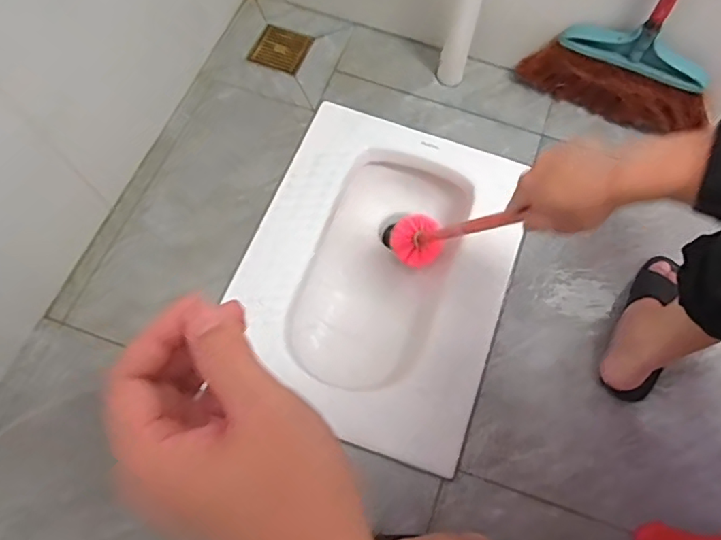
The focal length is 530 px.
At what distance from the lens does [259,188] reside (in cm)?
92.2

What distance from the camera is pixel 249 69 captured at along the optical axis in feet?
3.324

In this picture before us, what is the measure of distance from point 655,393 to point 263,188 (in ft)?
2.319

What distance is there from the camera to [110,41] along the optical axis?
34.20 inches

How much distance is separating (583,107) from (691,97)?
186 millimetres

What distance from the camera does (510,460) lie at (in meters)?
0.739

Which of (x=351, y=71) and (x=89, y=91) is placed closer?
(x=89, y=91)

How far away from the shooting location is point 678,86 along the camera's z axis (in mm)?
837

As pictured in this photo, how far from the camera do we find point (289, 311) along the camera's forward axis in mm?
836

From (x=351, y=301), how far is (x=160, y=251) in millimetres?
330

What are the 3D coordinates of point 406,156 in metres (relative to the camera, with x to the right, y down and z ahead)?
(0.083, -0.201, 0.933)

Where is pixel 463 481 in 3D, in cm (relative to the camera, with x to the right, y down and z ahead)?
(14.4, 29.4, 72.6)

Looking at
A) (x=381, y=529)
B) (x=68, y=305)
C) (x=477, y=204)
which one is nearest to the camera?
(x=381, y=529)

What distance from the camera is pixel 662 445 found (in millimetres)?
740

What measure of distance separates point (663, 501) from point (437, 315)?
0.406 meters

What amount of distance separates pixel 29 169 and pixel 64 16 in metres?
0.236

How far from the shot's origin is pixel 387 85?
996 mm

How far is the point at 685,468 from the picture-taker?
0.728 m

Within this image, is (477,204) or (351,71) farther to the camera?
(351,71)

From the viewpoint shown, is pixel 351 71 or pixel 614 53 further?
pixel 351 71

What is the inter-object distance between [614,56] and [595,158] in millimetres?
539

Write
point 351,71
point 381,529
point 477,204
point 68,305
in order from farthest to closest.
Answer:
point 351,71, point 477,204, point 68,305, point 381,529

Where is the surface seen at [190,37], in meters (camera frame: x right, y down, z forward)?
(-0.299, -0.412, 0.964)
